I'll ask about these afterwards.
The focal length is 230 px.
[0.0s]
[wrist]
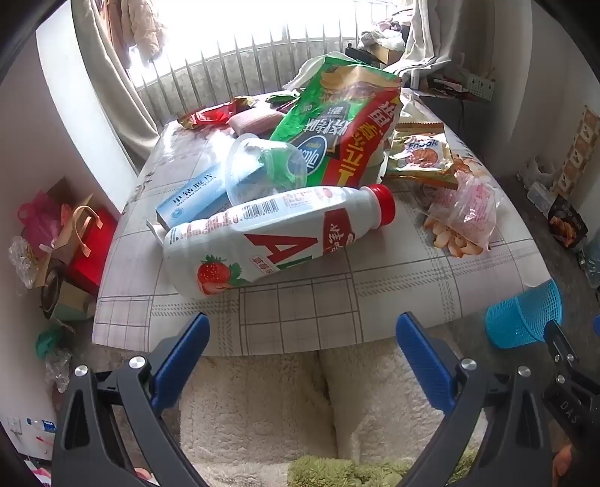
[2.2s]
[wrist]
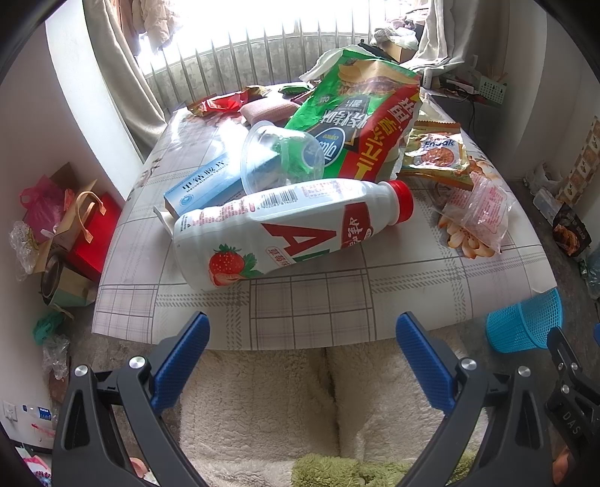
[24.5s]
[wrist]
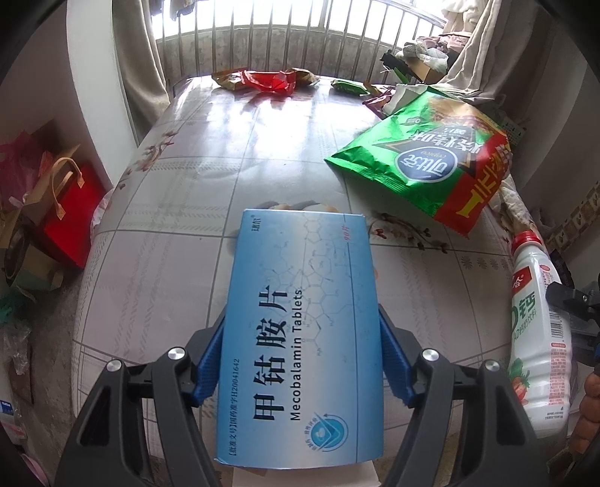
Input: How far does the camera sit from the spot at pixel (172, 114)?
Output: 28.2 centimeters
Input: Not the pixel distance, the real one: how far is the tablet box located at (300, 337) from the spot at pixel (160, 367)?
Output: 5.7 centimeters
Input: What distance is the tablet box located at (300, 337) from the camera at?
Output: 9.1 centimeters
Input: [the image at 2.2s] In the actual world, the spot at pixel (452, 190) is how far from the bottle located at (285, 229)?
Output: 21.0 centimeters
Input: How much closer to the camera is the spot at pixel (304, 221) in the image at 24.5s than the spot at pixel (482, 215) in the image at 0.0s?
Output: 7.2 centimeters
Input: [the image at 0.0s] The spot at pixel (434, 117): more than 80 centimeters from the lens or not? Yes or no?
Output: No
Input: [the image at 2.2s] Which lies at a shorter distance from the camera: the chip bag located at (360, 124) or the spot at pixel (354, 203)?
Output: The spot at pixel (354, 203)
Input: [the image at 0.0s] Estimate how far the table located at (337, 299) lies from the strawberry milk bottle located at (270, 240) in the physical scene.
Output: 7.4 centimeters
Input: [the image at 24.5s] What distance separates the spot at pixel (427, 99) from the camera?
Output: 22.5 centimeters
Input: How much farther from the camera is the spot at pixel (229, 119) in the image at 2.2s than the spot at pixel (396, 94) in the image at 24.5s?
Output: 14.1 centimeters
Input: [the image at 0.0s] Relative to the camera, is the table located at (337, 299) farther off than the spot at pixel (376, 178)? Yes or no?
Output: No
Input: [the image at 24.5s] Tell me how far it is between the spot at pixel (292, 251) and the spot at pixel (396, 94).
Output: 30.0 centimeters
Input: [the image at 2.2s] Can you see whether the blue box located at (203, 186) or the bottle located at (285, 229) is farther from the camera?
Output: The blue box
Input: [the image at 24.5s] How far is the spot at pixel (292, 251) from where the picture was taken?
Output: 11.3 centimeters
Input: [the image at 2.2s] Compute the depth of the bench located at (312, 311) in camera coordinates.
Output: 17.5 centimeters
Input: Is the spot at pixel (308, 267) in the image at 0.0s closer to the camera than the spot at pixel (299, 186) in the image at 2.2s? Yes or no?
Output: No
